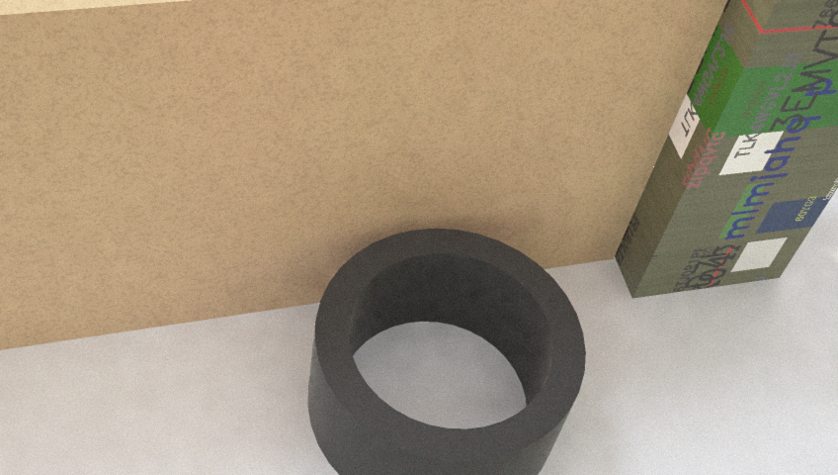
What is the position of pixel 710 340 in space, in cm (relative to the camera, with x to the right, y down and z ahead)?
(12.6, 4.5, 49.7)

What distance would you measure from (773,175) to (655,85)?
2.63 inches

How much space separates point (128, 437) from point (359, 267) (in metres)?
0.108

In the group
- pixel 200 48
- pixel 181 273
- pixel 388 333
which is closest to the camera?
pixel 200 48

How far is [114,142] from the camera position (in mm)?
375

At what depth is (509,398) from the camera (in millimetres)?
467

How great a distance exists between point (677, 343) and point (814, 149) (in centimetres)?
10.2

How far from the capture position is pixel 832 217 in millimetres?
551

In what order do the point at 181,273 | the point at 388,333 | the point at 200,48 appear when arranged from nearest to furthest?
1. the point at 200,48
2. the point at 181,273
3. the point at 388,333

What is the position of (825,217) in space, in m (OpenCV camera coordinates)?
(0.195, -0.010, 0.551)

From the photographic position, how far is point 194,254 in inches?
17.09

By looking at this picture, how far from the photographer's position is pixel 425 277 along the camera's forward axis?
45.8cm

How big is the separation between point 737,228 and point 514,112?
123 millimetres

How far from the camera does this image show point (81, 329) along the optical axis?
17.83 inches

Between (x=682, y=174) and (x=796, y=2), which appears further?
(x=682, y=174)

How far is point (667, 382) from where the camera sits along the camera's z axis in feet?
1.579

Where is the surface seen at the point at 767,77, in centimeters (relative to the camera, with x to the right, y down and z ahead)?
(12.2, -5.6, 40.3)

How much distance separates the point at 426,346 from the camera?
0.477m

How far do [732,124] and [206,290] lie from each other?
21.1cm

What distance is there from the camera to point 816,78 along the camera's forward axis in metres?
0.410

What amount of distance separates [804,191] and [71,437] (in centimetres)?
30.5

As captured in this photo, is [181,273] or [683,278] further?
[683,278]
